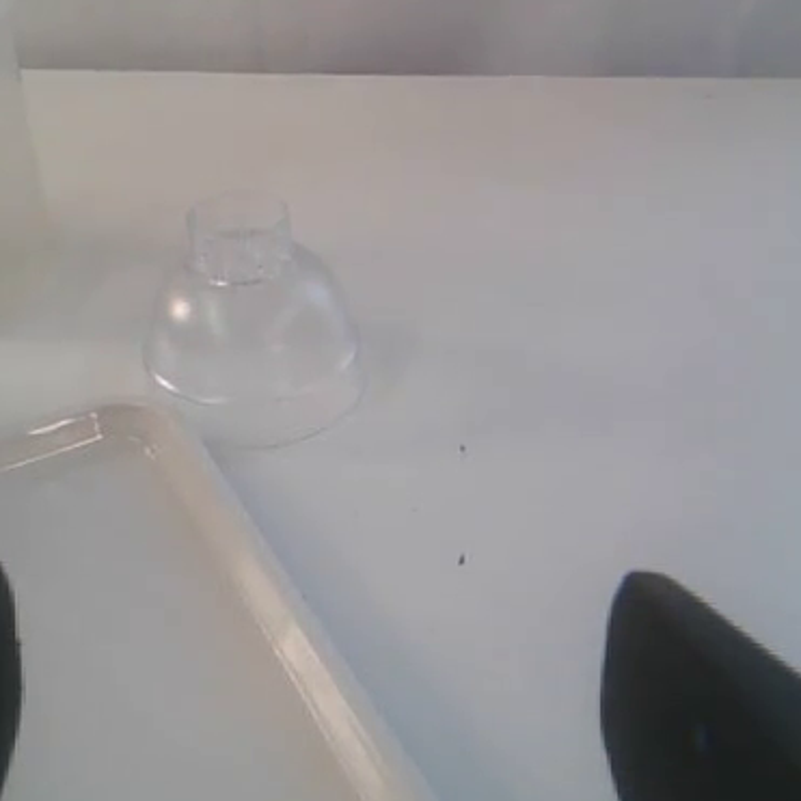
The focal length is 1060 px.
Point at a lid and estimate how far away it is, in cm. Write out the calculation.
Position in the image: (251, 327)
Endpoints: (197, 210), (286, 442)
Span in pixels = sqrt((286 - 197)**2 + (442 - 210)**2) = 248 px
Actual span ~ 10.0 cm
Depth = focal length * actual span / span in pixels = 1060 * 10.0 / 248 = 42.7 cm
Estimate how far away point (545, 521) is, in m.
0.361
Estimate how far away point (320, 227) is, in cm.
55.0
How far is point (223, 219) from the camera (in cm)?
42.9
